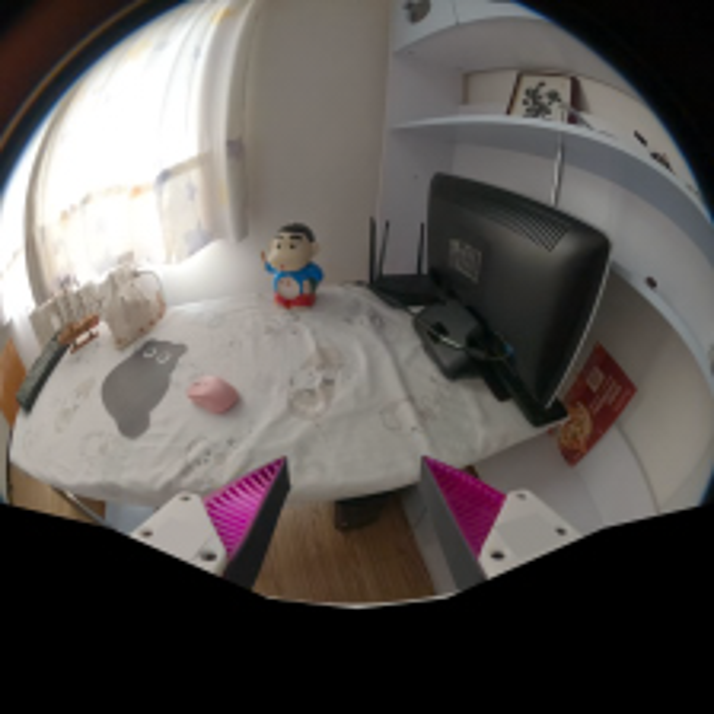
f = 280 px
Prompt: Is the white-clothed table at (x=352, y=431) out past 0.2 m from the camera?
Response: Yes.

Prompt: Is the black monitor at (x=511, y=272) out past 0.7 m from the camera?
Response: No.

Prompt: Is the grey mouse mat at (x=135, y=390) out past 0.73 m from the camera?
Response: No.

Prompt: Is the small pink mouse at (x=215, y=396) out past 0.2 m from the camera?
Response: Yes.

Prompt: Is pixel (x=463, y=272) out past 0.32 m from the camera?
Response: Yes.

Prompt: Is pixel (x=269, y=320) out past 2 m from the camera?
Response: No.

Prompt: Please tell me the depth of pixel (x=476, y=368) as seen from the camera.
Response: 0.561 m.

